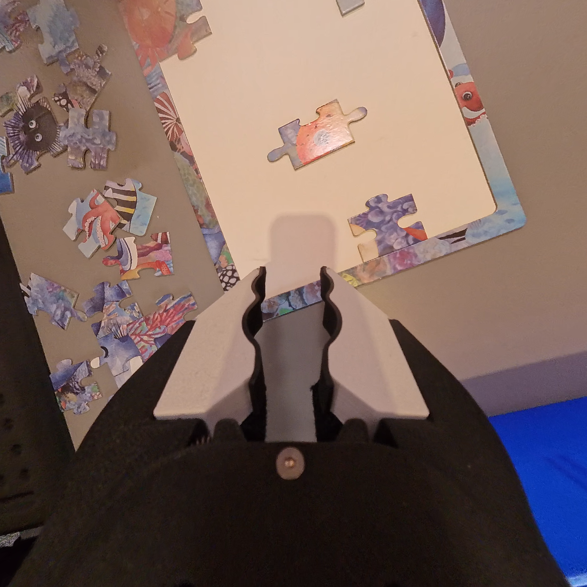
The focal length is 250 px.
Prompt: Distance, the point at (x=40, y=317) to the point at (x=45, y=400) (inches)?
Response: 2.8 in

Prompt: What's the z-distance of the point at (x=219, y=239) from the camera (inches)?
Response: 7.6 in

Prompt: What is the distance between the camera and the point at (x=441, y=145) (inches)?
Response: 6.7 in

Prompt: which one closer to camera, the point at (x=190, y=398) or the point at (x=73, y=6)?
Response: the point at (x=190, y=398)

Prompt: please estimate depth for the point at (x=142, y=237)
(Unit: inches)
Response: 7.9 in

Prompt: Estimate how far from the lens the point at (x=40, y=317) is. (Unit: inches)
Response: 8.4 in

